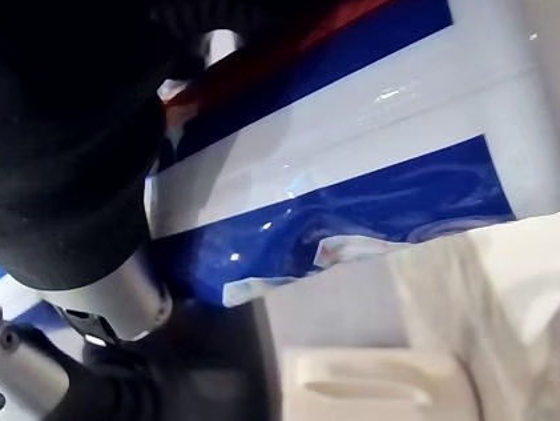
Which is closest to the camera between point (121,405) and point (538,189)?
For point (121,405) versus point (538,189), closer to the camera is point (538,189).
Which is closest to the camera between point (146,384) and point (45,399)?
For point (146,384) versus point (45,399), closer to the camera is point (45,399).
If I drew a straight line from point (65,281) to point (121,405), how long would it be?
A straight line from point (65,281) to point (121,405) would be 12.7 cm long.
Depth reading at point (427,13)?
Judging by eye, point (427,13) is 5.8 cm from the camera.
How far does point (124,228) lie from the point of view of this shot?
Judging by eye, point (124,228) is 7.1 cm from the camera.
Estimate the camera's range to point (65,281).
Relative to the camera, point (65,281) sits at a depth of 7.2 cm.
